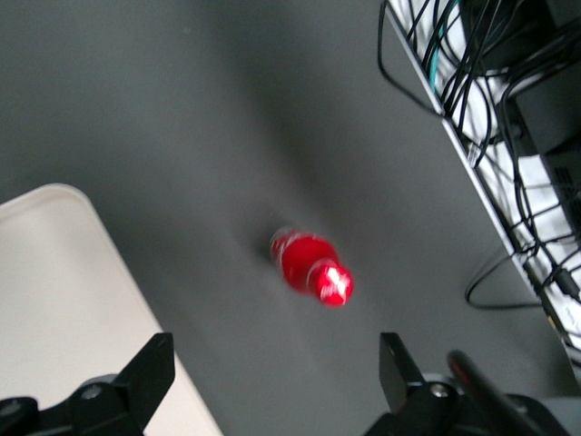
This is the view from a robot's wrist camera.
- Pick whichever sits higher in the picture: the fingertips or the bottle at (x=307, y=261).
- The bottle at (x=307, y=261) is higher in the picture.
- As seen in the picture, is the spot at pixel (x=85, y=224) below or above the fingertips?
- The spot at pixel (x=85, y=224) appears above the fingertips in the picture.
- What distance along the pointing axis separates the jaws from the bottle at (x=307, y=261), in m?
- Roughly 0.11 m ahead of the tips.
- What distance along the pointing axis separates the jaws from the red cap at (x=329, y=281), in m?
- Roughly 0.07 m ahead of the tips.
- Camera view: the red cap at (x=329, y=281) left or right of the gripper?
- Right for the red cap at (x=329, y=281).
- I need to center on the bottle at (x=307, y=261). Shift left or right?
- Right, that's it.
